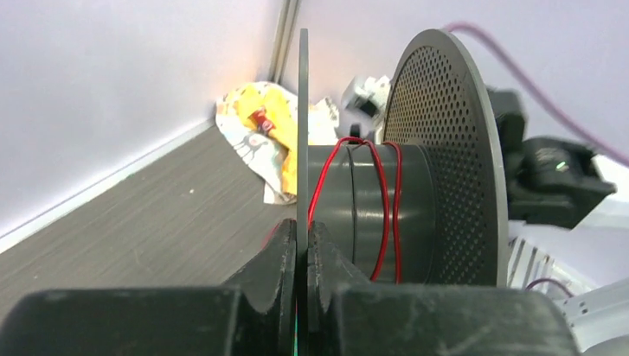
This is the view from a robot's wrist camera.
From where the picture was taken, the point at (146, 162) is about 75.4 cm away.
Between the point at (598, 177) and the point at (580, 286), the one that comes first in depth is the point at (598, 177).
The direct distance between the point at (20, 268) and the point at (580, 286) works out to 108.1 cm.
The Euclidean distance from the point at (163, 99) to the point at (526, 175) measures 64.7 cm.
